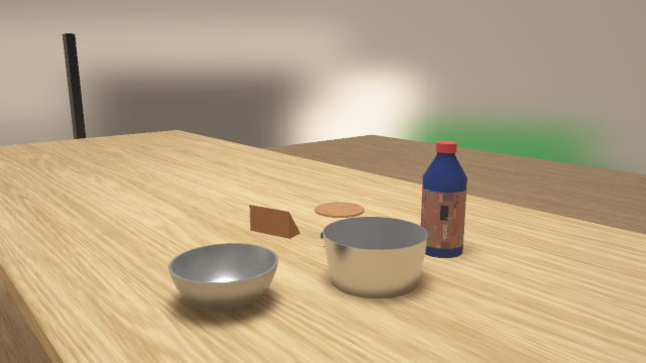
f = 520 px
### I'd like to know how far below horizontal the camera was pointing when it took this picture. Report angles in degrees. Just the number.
13

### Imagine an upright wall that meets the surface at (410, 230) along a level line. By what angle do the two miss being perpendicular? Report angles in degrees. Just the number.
83

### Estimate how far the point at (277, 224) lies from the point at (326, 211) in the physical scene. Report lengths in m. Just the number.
0.16

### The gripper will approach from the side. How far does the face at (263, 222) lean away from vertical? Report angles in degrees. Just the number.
0

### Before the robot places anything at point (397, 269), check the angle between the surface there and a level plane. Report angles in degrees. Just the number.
81

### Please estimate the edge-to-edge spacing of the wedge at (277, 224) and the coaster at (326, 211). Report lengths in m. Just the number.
0.10

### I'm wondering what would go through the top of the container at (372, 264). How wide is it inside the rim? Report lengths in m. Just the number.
0.13

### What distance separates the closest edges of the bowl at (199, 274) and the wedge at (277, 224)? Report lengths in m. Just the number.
0.17

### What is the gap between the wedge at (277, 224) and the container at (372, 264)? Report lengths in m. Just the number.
0.14

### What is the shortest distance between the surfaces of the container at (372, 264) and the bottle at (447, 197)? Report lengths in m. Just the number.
0.06

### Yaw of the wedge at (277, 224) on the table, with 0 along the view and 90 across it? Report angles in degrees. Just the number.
58

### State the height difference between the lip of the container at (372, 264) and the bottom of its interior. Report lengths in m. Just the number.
0.06

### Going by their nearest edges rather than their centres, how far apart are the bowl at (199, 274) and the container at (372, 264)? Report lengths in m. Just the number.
0.06

